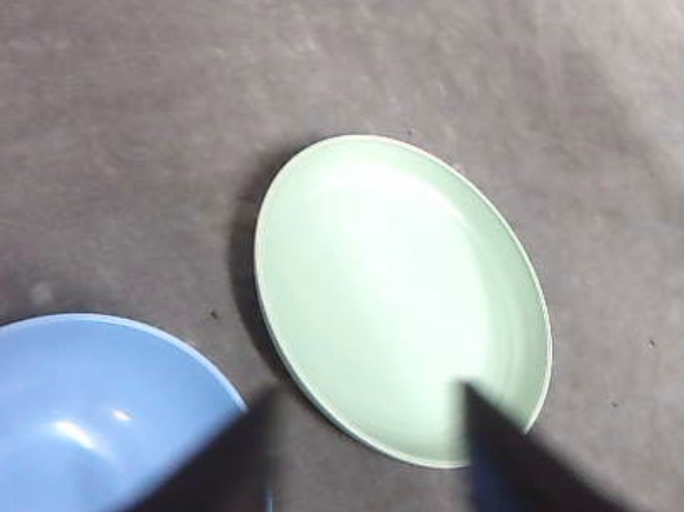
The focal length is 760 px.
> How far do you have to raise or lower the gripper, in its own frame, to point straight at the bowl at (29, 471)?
Down by 123 mm
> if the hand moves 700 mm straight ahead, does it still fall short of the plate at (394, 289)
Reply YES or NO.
NO
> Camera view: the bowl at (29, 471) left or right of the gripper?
Left
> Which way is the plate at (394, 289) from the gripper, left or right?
Right
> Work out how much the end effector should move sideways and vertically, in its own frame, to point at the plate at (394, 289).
Right by 11 mm / down by 120 mm
